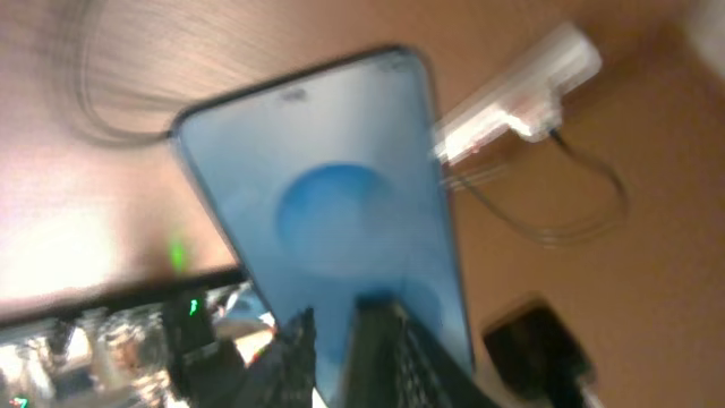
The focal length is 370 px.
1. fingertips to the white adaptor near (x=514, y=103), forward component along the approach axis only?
33.6 centimeters
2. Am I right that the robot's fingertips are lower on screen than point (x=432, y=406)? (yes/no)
No
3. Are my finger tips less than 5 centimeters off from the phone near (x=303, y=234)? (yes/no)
Yes
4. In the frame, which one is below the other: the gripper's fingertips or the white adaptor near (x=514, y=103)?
The gripper's fingertips
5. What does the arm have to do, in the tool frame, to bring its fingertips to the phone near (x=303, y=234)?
1.5 centimeters to the left, then 2.1 centimeters up, then 1.5 centimeters forward
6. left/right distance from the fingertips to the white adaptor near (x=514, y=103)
16.4 centimeters to the right
